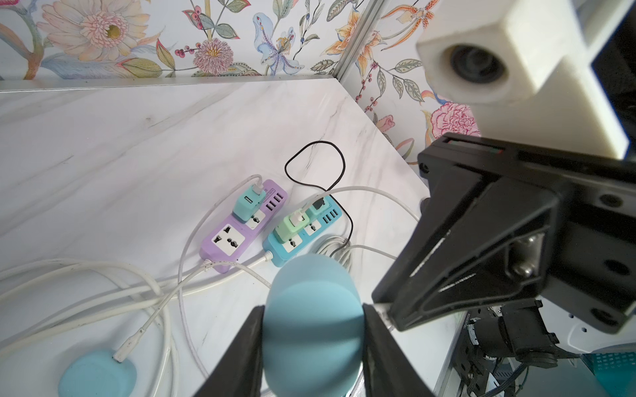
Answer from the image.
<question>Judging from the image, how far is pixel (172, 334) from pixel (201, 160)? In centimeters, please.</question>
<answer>around 25.0 centimeters</answer>
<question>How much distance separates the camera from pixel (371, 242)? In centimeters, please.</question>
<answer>around 47.2 centimeters</answer>
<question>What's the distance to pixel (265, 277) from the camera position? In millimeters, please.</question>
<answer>around 340 millimeters</answer>
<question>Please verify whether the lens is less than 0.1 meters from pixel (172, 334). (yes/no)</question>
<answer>no</answer>
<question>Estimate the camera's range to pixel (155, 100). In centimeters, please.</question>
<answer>around 41.6 centimeters</answer>
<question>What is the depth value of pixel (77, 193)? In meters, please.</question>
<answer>around 0.290 meters</answer>
